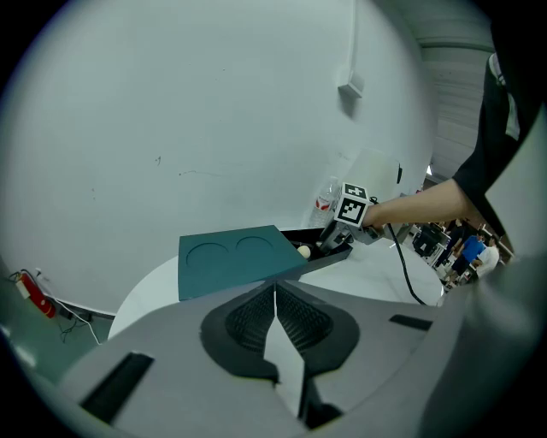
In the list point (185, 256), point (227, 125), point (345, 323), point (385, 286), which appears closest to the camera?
point (345, 323)

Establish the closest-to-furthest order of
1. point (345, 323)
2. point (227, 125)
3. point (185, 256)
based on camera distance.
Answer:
point (345, 323) → point (185, 256) → point (227, 125)

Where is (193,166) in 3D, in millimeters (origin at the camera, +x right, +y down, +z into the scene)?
(-198, -134, 285)

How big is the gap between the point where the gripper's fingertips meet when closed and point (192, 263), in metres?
0.171

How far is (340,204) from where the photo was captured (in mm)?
270

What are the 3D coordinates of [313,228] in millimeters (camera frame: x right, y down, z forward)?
(144, 34, 438)

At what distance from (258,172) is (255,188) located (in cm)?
4.9

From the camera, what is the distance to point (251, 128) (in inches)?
11.47

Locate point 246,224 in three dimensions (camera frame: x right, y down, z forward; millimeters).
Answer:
(-85, 18, 426)

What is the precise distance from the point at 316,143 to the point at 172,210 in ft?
1.582

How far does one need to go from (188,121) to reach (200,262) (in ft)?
1.035

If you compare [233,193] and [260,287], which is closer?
[260,287]

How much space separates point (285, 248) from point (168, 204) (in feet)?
1.089

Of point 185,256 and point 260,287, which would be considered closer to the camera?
point 260,287

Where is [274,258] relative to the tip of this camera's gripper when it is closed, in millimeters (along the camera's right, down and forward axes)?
(-2, 26, 142)

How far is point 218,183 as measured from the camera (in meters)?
0.330

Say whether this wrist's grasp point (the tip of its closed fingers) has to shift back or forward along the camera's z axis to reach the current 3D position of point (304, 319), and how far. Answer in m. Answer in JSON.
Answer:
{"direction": "back", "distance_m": 0.040}

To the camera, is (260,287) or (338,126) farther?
(338,126)

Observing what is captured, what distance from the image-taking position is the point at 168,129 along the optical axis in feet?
0.717

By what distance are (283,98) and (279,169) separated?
0.666 feet

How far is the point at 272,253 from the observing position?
0.264 m

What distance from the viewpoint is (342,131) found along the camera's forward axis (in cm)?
37.5

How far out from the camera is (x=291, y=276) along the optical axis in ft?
0.847

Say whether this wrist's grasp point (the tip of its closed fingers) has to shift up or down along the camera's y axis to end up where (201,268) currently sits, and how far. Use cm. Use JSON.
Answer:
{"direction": "down", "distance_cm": 3.0}

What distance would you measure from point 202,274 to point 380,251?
2.208ft

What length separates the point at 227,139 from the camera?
0.936 feet

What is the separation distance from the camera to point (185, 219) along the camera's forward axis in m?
0.335
